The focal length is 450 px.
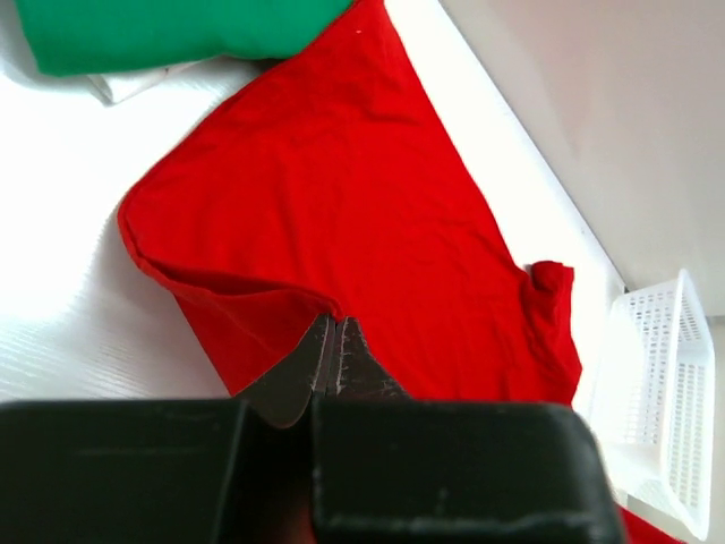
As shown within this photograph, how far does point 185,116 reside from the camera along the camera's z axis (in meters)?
0.268

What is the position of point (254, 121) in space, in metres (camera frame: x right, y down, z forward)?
(-0.066, -0.103, 0.295)

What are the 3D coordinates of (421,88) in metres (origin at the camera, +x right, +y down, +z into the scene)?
(0.063, -0.175, 0.413)

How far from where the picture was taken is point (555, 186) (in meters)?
0.619

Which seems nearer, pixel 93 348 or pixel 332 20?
pixel 93 348

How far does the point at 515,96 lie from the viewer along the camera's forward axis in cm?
53.4

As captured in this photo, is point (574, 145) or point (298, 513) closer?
point (298, 513)

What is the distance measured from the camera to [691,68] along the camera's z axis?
17.27 inches

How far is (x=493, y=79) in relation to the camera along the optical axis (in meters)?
0.522

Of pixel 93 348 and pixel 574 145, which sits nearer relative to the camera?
pixel 93 348

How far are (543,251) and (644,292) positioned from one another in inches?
10.86

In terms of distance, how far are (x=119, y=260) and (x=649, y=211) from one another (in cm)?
67.8

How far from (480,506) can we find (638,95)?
1.918ft

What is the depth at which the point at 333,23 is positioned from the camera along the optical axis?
1.055 feet

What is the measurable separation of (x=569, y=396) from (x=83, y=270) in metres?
0.544

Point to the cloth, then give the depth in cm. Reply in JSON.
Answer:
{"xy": [375, 214], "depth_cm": 37.0}

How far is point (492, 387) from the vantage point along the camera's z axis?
479 millimetres

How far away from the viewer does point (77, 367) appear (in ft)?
0.724
